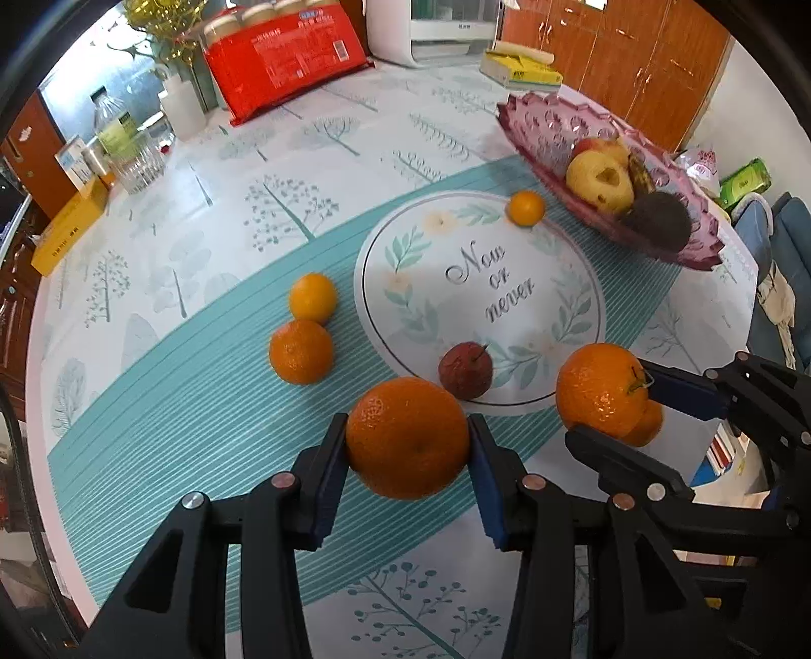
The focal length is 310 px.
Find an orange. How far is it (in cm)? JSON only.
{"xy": [406, 429], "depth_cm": 9.6}
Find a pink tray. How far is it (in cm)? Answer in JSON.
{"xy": [545, 129], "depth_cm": 27.4}
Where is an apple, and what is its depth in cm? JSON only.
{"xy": [612, 147], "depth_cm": 23.0}
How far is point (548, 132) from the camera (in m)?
0.28
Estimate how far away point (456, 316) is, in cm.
21.4
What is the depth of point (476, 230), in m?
0.25
